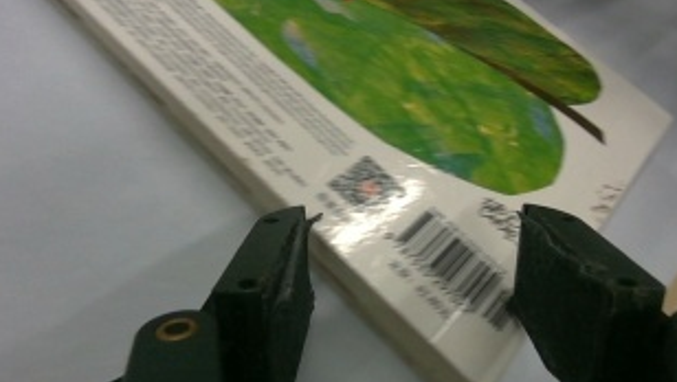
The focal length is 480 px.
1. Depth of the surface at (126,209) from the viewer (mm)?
120 millimeters
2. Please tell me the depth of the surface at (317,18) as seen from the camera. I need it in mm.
142 millimeters
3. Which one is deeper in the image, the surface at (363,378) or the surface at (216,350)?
the surface at (363,378)
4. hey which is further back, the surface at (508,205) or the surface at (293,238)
the surface at (508,205)
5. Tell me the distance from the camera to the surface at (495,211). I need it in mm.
109 millimeters
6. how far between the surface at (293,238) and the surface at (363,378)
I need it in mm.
47 millimeters
